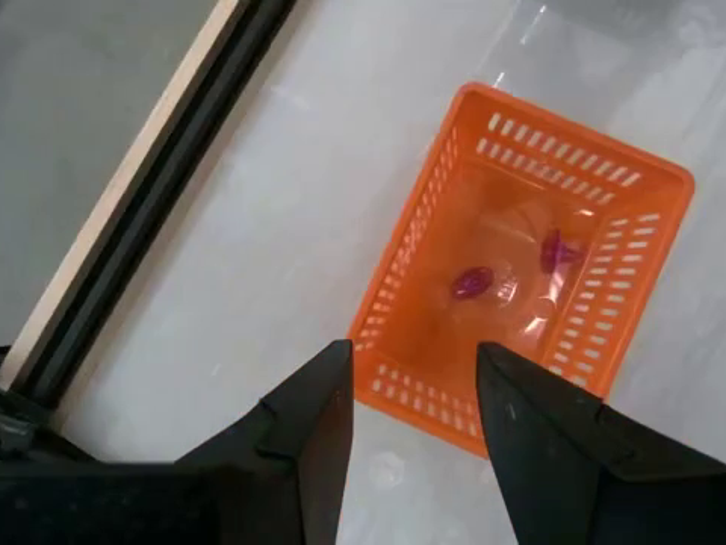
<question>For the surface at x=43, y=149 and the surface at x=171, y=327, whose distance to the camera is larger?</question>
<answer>Farther: the surface at x=43, y=149</answer>
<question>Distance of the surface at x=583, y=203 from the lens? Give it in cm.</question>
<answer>Somewhere near 26.3 cm.</answer>
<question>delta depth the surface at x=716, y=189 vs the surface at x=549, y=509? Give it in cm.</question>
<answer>Something like 19.3 cm.</answer>
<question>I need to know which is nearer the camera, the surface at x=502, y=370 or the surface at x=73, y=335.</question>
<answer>The surface at x=502, y=370 is nearer the lens.</answer>
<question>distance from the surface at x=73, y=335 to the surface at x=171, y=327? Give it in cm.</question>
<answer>Roughly 5.4 cm.</answer>
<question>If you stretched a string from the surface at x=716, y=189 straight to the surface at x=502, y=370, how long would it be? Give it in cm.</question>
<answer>roughly 25.2 cm</answer>
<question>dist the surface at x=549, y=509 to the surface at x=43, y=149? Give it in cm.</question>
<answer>About 144.1 cm, straight-line.</answer>
